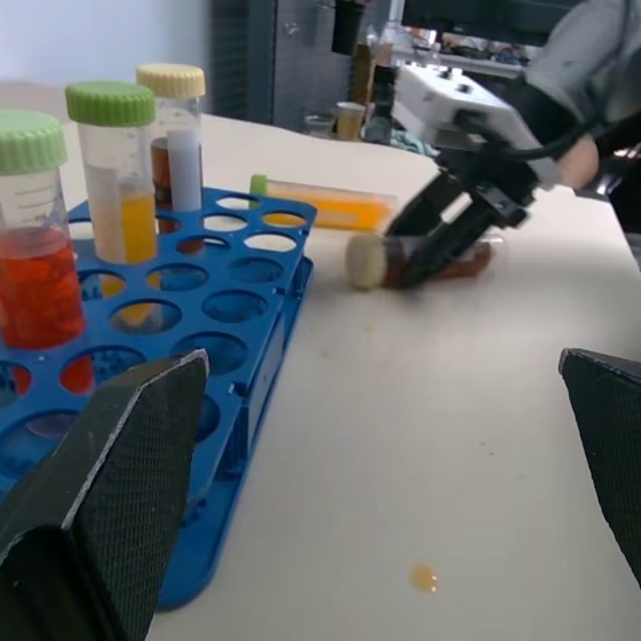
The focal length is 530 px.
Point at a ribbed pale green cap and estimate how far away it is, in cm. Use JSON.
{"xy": [96, 103], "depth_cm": 20.4}
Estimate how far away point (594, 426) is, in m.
0.087
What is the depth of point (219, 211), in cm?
30.9
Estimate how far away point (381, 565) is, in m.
0.176
